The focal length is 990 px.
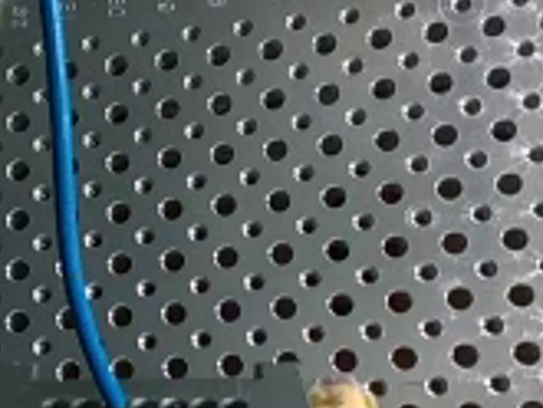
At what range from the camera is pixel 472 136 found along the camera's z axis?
0.373m

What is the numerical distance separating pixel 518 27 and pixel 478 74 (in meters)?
0.022

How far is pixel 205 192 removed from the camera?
1.220 ft

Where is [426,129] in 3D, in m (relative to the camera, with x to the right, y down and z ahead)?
(0.055, -0.026, 0.374)

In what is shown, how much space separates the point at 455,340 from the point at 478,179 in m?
0.059

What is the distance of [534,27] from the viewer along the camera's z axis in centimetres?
38.2

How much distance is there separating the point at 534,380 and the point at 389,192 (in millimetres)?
82

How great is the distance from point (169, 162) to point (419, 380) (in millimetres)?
122

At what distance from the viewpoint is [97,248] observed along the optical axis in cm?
36.8

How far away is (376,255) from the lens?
0.363 metres

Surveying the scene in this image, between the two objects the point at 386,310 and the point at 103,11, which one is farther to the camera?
the point at 103,11

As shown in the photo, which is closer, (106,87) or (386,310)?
(386,310)

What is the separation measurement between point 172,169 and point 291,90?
0.175 ft

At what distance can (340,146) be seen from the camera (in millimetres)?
376

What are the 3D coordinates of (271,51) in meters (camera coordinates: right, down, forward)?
(0.000, -0.059, 0.390)

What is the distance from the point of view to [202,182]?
0.377m

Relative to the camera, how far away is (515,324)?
35.4 centimetres

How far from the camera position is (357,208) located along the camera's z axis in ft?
1.206

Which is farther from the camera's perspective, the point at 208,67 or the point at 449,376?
the point at 208,67

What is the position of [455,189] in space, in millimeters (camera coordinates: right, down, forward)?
(65, -5, 370)

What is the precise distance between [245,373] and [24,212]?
10.5 cm
